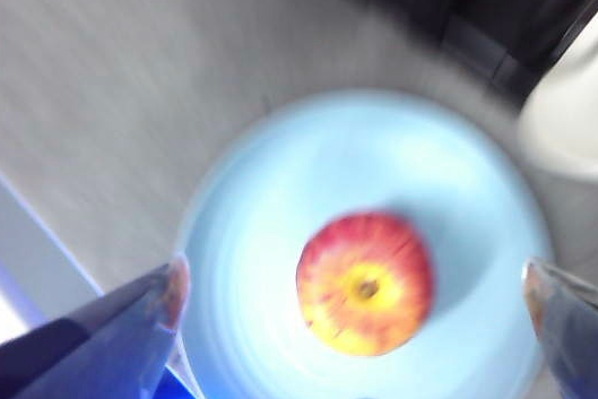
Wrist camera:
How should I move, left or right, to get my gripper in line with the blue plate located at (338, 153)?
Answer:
left
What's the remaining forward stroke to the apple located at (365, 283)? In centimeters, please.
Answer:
8.3 cm
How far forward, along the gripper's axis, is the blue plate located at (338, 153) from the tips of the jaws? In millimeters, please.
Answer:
170 mm
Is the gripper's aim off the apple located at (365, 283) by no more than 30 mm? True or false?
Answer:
false
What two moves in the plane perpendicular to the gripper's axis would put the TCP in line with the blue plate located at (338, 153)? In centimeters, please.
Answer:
left 1.1 cm, down 2.5 cm
